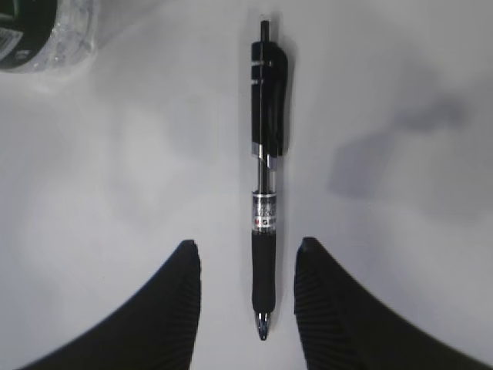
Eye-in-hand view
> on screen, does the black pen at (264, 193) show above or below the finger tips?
The black pen at (264, 193) appears above the finger tips in the 2D image.
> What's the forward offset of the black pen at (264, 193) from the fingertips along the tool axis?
The approach-axis offset between the TCP and the black pen at (264, 193) is 5.3 centimetres.
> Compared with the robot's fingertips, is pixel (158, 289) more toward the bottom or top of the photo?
Pixel (158, 289) is closer to the bottom edge than the robot's fingertips.
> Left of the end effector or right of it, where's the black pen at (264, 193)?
The black pen at (264, 193) lies to the gripper's right.
